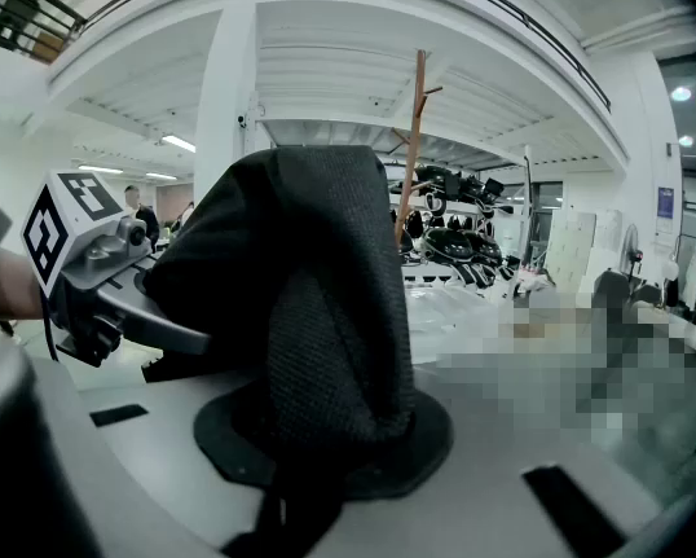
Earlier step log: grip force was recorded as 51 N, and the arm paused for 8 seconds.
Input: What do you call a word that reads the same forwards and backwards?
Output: A word that reads the same in both directions is called a palindrome.
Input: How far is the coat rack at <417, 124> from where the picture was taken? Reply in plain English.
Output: The coat rack at <417, 124> sits 59.2 cm from the camera.
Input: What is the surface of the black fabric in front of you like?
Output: It has a fine woven, mesh-like texture with folds in it.
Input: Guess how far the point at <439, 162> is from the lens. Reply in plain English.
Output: The camera sees the point at <439, 162> at a depth of 156.4 cm.
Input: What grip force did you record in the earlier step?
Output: The grip force recorded was 51 N.
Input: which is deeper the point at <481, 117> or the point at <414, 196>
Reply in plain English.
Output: Comparing the point at <481, 117> with the point at <414, 196>, the object at greater depth is the point at <481, 117>.
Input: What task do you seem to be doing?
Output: Handling a piece of black fabric
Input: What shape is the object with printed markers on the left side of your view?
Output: Like a cube
